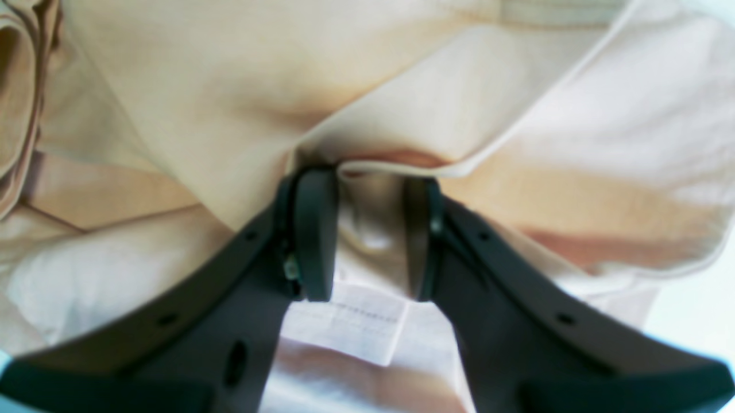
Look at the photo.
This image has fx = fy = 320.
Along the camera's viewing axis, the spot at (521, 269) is 7 cm out.
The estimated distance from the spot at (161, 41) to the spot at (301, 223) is 10 cm.
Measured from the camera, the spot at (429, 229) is 9 cm away.
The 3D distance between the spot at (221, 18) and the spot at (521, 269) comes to 13 cm.
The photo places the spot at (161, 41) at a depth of 12 cm.
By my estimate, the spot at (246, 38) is 12 cm from the camera.
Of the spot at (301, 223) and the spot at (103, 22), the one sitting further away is the spot at (103, 22).
